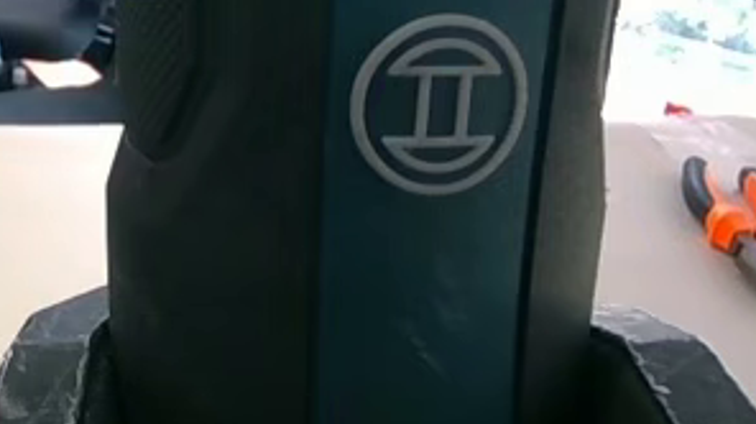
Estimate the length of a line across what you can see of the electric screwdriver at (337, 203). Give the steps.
Actual size ≈ 3.5 cm
Endpoints: (110, 202), (601, 206)
Apparent size = √((601 − 110)² + (206 − 202)²) = 491 px
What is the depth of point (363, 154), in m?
0.063
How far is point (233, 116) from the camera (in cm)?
6.4
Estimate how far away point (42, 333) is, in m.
0.081
